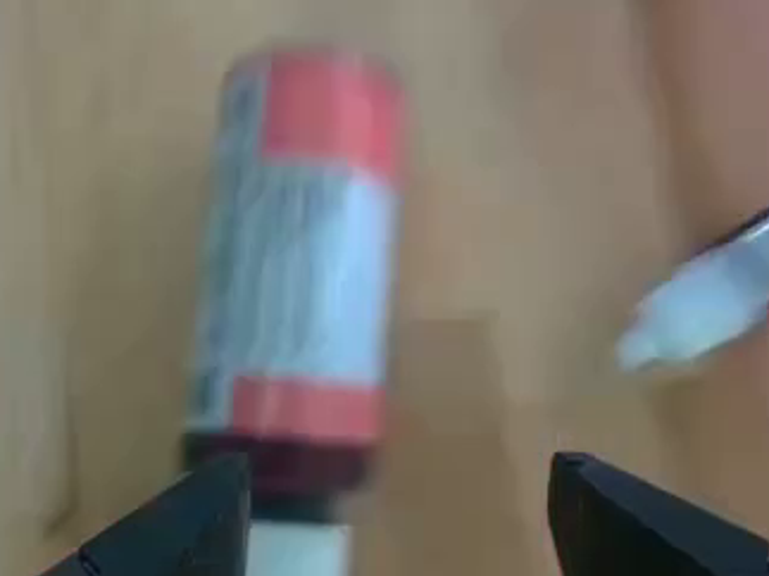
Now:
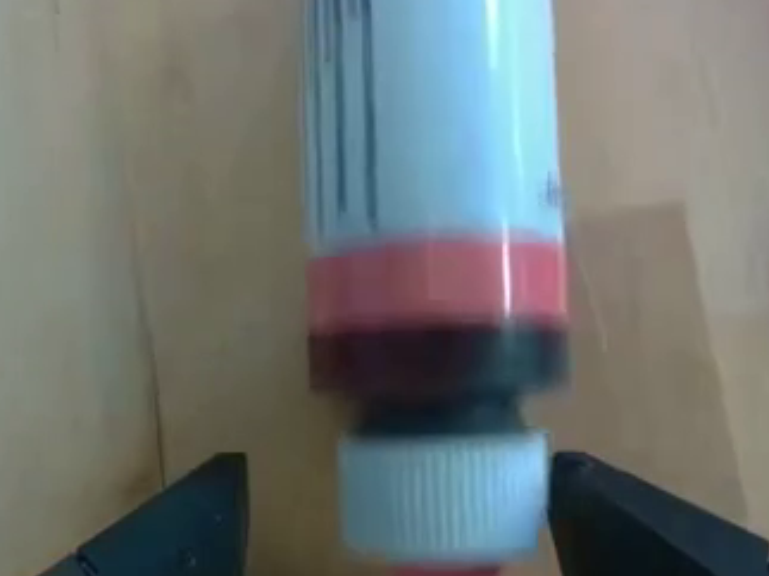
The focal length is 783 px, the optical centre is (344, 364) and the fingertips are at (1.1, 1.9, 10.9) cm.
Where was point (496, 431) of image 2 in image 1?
[316, 521]
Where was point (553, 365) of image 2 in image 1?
[361, 474]
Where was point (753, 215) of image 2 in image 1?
[543, 324]
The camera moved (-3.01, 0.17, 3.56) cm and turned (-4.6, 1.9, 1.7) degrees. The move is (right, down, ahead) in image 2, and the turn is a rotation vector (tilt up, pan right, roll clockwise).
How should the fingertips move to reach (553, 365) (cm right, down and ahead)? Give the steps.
In image 1: (361, 474)
Lens distortion: small
Without the rotation = (361, 474) rotated by (4.6, -1.9, -1.7) degrees = (337, 410)
Shift in x = 337 - 553 = -216 px
Pixels from centre = 337 - 344 = -7 px
Depth = (focal length · move right - pixels from centre · move ahead) / shift = (783 · (-3.01) - (-7) · 3.56) / (-216) = (-2356.83 - (-24.92)) / (-216) = -2331.91 / (-216) = 10.8 cm
Right of the camera = (x - centre x) · depth / focal length = (553 - 344) · 10.8 / 783 = 2.9 cm
Down from the camera = (y - centre y) · depth / focal length = (365 - 364) · 10.8 / 783 = 0.0 cm
From the fingertips = (right, down, depth) - fingertips = (2.9, 0.0, 10.8) - (1.1, 1.9, 10.9) = (1.8, -1.9, -0.1) cm
Between the fingers? maybe
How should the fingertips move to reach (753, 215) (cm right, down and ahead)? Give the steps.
In image 1: (543, 324)
Lens distortion: small
Without the rotation = (543, 324) rotated by (4.6, -1.9, -1.7) degrees = (515, 256)
Shift in x = 515 - 753 = -238 px
Pixels from centre = 515 - 344 = 171 px
Depth = (focal length · move right - pixels from centre · move ahead) / shift = (783 · (-3.01) - 171 · 3.56) / (-238) = (-2356.83 - 608.76) / (-238) = -2965.59 / (-238) = 12.5 cm
Right of the camera = (x - centre x) · depth / focal length = (753 - 344) · 12.5 / 783 = 6.5 cm
Down from the camera = (y - centre y) · depth / focal length = (215 - 364) · 12.5 / 783 = -2.4 cm
From the fingertips = (right, down, depth) - fingertips = (6.5, -2.4, 12.5) - (1.1, 1.9, 10.9) = (5.4, -4.3, 1.6) cm
Between the fingers? no
